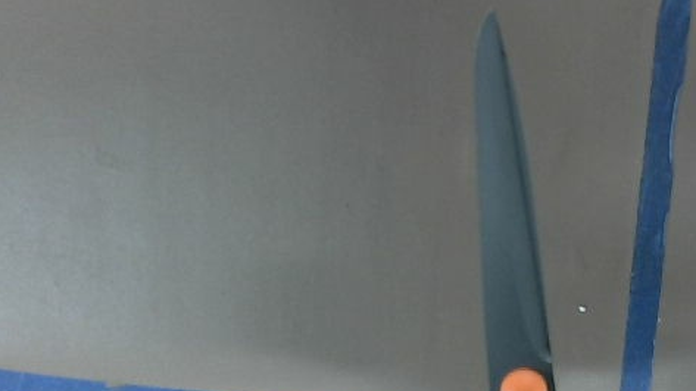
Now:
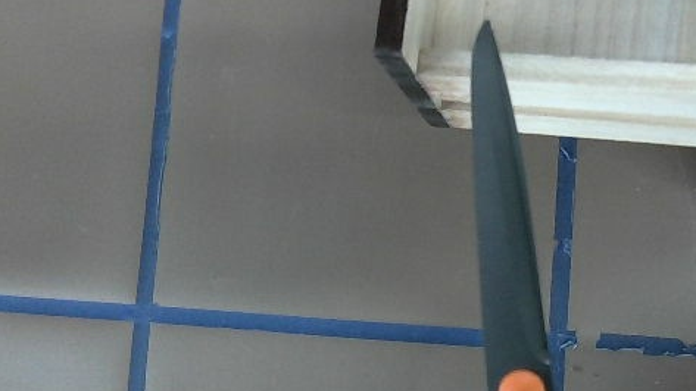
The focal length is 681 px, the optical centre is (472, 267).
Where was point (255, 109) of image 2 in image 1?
out of view
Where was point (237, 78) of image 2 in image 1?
out of view
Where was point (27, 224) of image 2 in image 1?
out of view
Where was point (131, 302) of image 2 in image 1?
out of view
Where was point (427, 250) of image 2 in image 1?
out of view
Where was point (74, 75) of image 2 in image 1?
out of view
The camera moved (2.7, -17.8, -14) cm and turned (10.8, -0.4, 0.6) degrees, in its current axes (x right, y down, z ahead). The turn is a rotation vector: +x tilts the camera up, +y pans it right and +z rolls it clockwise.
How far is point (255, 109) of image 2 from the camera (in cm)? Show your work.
Match in image 1: out of view, so can't triangulate
Depth by eye ≈ 39.9 cm
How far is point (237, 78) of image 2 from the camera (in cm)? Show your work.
Match in image 1: out of view, so can't triangulate
Depth by eye ≈ 40.1 cm
